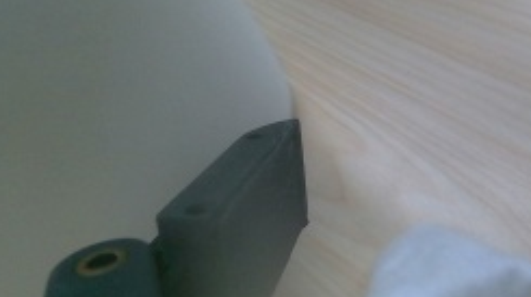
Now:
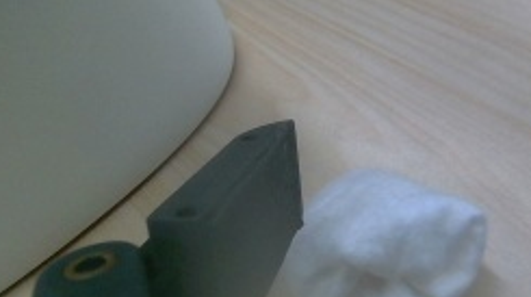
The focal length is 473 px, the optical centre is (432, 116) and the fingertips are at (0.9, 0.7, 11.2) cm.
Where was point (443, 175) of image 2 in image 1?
[498, 228]
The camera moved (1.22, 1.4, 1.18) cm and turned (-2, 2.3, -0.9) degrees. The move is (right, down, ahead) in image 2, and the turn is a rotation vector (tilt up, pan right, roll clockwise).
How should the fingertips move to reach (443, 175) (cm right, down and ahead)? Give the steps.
In image 1: (498, 228)
Lens distortion: small
Corrected for the turn = (498, 228) rotated by (2, -2.3, 0.9) degrees = (477, 211)
Parallax in y = 211 - 175 = 36 px
Pixels from centre = 211 - 116 = 95 px
Depth = (focal length * move down - pixels from centre * move ahead) / parallax = (473 * 1.4 - 95 * 1.18) / 36 = (662.2 - 112.1) / 36 = 550.1 / 36 = 15.3 cm
Right of the camera = (x - centre x) * depth / focal length = (443 - 432) * 15.3 / 473 = 0.4 cm
Down from the camera = (y - centre y) * depth / focal length = (175 - 116) * 15.3 / 473 = 1.9 cm
From the fingertips = (right, down, depth) - fingertips = (0.4, 1.9, 15.3) - (0.9, 0.7, 11.2) = (-0.5, 1.2, 4.1) cm
Is that point where the fingertips would close? no
